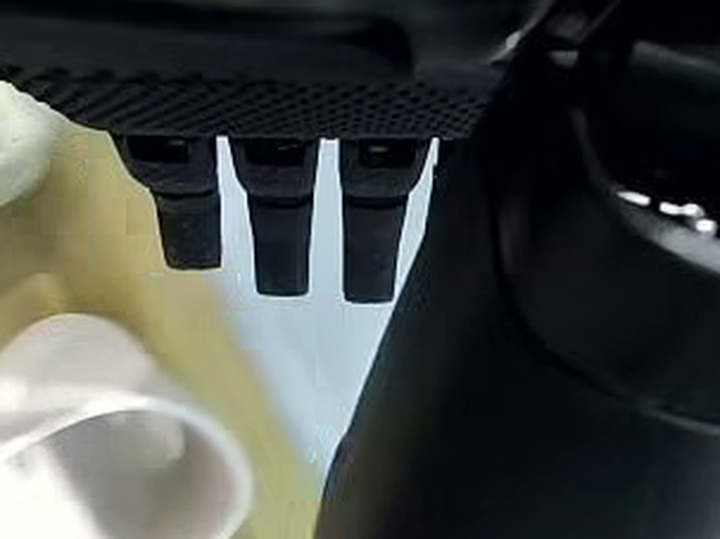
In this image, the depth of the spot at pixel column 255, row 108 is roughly 8 cm.
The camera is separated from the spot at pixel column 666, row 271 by 5 cm.
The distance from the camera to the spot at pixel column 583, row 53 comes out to 6 cm.
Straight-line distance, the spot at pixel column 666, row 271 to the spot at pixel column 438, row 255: 2 cm.
